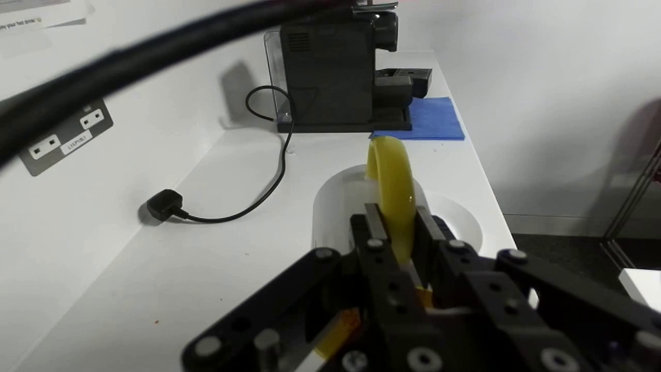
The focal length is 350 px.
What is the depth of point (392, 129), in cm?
80.5
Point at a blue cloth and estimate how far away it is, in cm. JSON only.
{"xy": [435, 122], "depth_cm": 82.7}
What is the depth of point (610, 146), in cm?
143.4
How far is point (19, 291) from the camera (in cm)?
39.1
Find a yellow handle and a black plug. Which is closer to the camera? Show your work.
Yellow handle: pixel (389, 166), depth: about 16.2 cm
Black plug: pixel (166, 202), depth: about 56.7 cm
Comparison: 16.2 < 56.7
Answer: yellow handle
